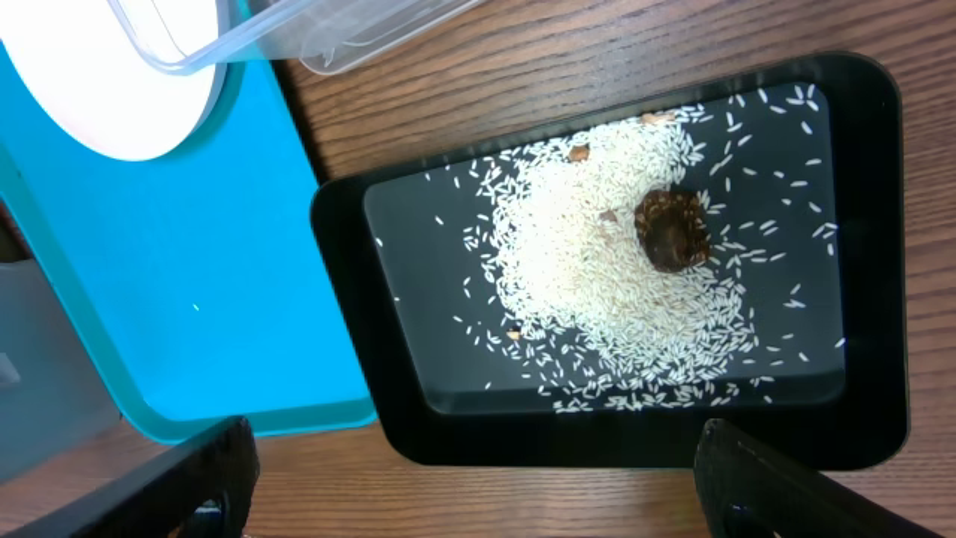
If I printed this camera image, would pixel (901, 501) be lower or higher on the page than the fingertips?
lower
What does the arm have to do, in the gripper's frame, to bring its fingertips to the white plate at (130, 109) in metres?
0.241 m left / 0.032 m up / 0.276 m forward
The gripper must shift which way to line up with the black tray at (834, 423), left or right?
right
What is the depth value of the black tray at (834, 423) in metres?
around 0.244 m
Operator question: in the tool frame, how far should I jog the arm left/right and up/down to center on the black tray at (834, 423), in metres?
0.183 m right / 0.103 m down
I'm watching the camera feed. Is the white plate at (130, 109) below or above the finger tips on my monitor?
above
